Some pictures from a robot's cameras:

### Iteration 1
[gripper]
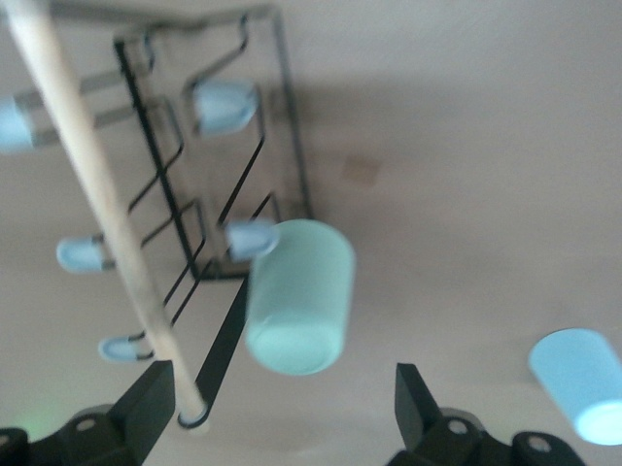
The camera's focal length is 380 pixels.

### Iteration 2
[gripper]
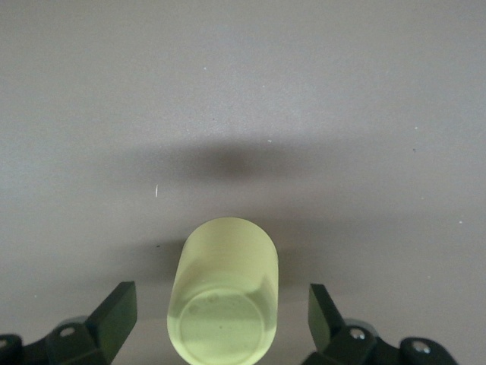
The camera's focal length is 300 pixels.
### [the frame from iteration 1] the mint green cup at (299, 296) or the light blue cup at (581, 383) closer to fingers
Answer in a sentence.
I'd say the mint green cup.

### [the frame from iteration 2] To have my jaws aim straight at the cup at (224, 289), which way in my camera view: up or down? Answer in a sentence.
Go up to aim at the cup at (224, 289).

